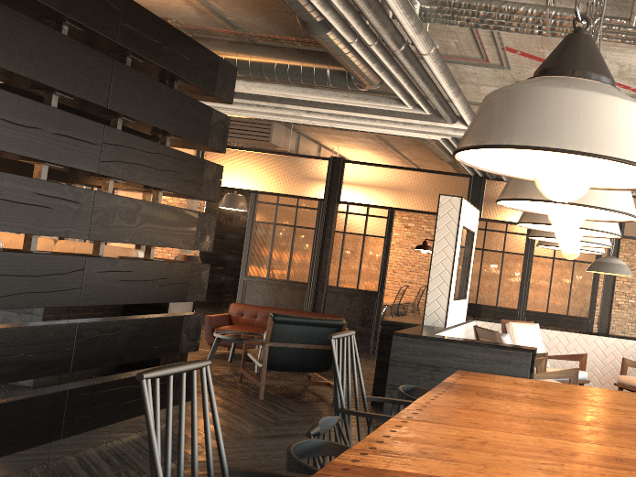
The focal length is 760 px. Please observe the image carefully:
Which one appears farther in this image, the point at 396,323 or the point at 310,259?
the point at 310,259

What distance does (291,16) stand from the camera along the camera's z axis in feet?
19.8

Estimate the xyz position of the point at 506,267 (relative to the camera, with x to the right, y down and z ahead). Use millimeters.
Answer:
(2741, 427, 11177)

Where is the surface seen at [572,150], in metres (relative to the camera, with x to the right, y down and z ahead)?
(0.34, -0.12, 1.01)

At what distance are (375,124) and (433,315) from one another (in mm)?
1939

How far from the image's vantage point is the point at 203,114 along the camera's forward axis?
6.07m

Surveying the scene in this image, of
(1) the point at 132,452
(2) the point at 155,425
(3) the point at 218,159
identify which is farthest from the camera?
(3) the point at 218,159

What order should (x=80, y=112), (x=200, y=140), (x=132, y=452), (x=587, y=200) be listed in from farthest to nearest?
(x=80, y=112) → (x=200, y=140) → (x=132, y=452) → (x=587, y=200)

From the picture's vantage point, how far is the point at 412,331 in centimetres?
650

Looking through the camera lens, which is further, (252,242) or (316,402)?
(252,242)

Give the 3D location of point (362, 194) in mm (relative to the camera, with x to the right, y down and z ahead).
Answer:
(619, -609, 10863)

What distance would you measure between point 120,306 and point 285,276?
681cm

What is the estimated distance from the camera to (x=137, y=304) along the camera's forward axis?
5679 millimetres

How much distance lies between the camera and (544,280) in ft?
36.0

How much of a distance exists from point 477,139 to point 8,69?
3.64 metres

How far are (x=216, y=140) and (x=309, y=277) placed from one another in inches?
236

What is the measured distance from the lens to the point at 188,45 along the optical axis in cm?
577

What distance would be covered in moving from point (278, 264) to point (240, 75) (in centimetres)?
578

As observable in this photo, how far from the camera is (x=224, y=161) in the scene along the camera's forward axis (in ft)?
37.8

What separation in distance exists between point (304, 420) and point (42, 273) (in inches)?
104

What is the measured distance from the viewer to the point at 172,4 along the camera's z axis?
20.9 feet

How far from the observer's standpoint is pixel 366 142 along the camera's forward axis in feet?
37.8

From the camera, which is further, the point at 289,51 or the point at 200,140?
the point at 289,51
